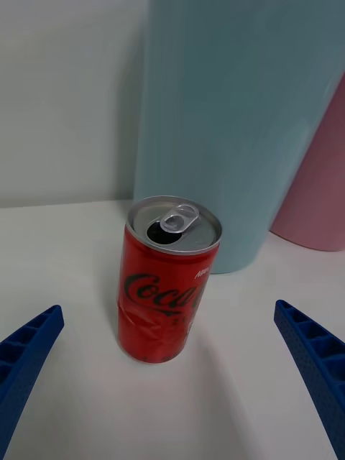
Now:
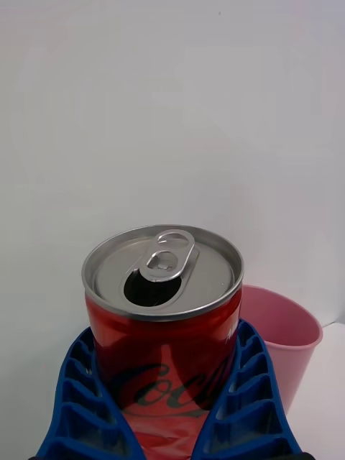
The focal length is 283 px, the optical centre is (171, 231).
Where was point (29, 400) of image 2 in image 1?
[63, 104]
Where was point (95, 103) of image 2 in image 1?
out of view
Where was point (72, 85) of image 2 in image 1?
out of view
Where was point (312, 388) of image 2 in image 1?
out of view
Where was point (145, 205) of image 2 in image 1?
out of view
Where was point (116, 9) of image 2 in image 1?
out of view
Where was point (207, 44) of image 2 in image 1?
out of view
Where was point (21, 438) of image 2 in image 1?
[60, 159]
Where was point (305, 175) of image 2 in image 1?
out of view
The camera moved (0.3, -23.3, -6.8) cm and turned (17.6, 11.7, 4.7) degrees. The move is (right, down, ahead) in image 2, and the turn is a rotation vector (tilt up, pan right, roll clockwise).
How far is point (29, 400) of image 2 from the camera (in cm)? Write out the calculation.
Match in image 1: (63, 104)
Lens distortion: small
Without the rotation = (63, 104) rotated by (-17.6, -11.7, -4.7) degrees = (-4, 202)
Disparity in y = 202 − 400 = -198 px
Pixels from centre = 202 − 231 = -29 px
Depth = (focal length × move down − pixels from centre × move ahead) ÷ disparity = (283 × (-23.3) − (-29) × (-6.8)) ÷ (-198) = (-6593.9 − 197.2) ÷ (-198) = -6791.1 ÷ (-198) = 34.3 cm
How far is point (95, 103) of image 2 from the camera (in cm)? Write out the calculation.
Match in image 1: out of view, so can't triangulate
Estimated depth ≈ 27.7 cm
